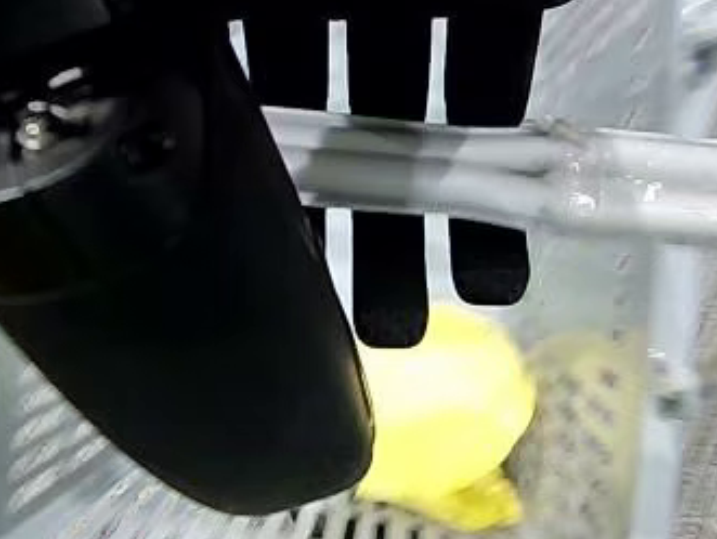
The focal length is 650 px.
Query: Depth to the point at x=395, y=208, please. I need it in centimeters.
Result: ~10.5 cm
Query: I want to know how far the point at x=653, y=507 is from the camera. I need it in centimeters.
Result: ~22.6 cm
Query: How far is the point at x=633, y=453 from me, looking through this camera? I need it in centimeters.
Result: ~23.4 cm
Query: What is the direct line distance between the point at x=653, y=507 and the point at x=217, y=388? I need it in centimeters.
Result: ~19.9 cm
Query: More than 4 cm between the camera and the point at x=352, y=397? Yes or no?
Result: Yes
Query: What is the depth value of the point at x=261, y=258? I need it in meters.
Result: ~0.069 m
